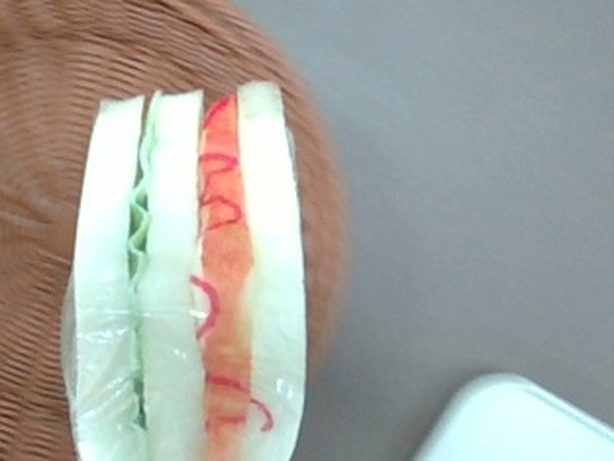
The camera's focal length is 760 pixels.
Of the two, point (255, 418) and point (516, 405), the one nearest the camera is point (255, 418).
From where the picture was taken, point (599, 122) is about 45.3 cm away.
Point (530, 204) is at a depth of 45.5 cm.
